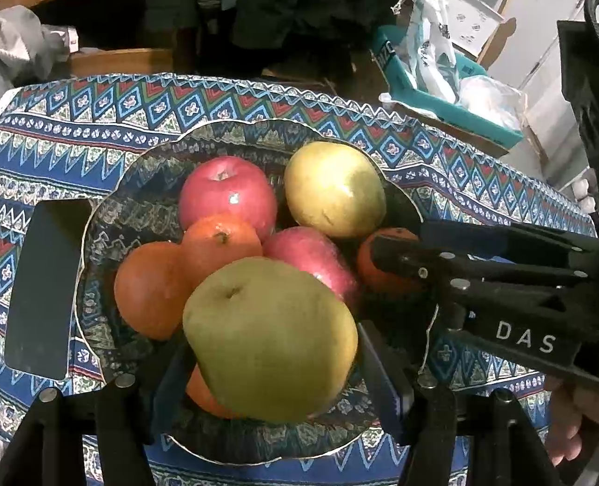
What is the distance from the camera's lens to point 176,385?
0.07 meters

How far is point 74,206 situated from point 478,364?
0.39 m

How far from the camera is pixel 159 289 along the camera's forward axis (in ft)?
0.47

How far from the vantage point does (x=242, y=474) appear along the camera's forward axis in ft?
0.46

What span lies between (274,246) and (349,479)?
0.17m

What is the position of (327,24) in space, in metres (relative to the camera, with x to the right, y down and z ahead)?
(0.067, -0.435, 0.446)

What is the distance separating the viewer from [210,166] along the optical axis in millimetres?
181

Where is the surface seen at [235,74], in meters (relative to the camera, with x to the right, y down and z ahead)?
(-0.160, -0.447, 0.646)

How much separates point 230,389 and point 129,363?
0.13 meters

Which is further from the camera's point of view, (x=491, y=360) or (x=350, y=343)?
(x=491, y=360)

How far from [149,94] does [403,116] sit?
0.29 metres

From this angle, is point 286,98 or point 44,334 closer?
point 44,334

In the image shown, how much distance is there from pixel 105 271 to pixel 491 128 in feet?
2.17

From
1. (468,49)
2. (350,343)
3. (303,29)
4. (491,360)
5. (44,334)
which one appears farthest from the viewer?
(468,49)

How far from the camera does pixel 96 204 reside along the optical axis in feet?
0.68

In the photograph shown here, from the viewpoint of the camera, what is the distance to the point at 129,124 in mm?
234

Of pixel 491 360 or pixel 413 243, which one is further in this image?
pixel 491 360

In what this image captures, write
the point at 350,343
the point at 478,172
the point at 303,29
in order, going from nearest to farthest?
the point at 350,343, the point at 478,172, the point at 303,29

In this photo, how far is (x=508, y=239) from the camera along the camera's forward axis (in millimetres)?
129

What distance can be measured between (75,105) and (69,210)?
13.8 cm

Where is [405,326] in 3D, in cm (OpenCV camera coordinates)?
(7.1, 5.5, 17.5)

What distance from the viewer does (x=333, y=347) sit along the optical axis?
0.08 meters

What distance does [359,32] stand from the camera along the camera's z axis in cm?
44.8
